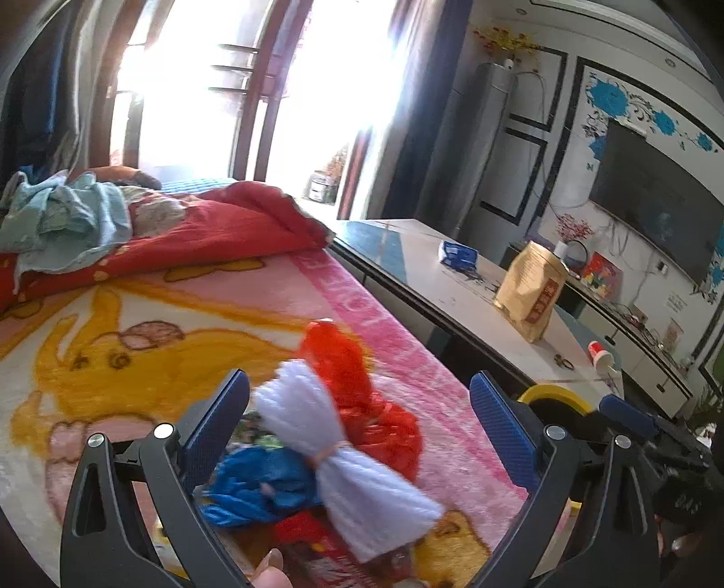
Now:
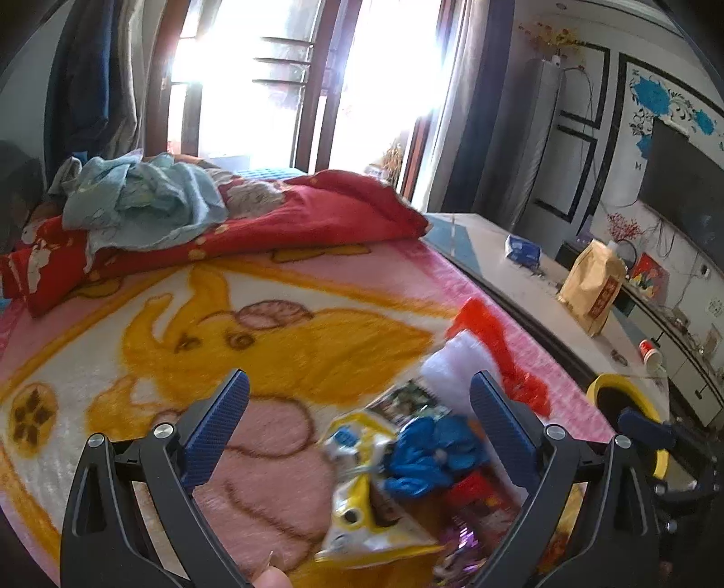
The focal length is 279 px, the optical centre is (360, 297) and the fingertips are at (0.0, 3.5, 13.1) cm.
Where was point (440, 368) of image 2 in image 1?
[267, 398]
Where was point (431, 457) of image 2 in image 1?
[256, 490]
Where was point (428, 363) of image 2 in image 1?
[260, 392]
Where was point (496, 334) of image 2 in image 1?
[352, 358]
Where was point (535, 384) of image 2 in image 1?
[399, 418]
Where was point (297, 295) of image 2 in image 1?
[176, 315]
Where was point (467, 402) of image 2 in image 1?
[294, 436]
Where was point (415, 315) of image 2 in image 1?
[287, 334]
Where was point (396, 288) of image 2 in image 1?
[277, 305]
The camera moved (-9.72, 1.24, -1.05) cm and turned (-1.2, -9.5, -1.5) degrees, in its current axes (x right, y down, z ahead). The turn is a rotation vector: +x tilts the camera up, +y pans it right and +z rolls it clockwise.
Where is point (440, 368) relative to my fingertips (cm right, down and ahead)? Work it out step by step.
In image 1: (267, 398)
Lens distortion: too large to triangulate
Depth by eye ≈ 19.9 cm
Right of the camera ≈ 6.0 cm
Down from the camera ≈ 5.4 cm
From the fingertips = (right, down, depth) - fingertips = (6.0, 5.4, 19.9) - (0.0, 3.5, 13.1) = (6.0, 1.9, 6.8) cm
Between the fingers? no
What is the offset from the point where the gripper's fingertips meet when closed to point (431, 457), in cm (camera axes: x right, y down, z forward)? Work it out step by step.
In image 1: (256, 490)
Lens distortion: too large to triangulate
Depth by eye ≈ 16.5 cm
Right of the camera ≈ 4.9 cm
Down from the camera ≈ 11.1 cm
From the fingertips = (right, down, depth) - fingertips = (4.9, 11.1, 16.5) - (0.0, 3.5, 13.1) = (4.9, 7.6, 3.4) cm
Between the fingers? no
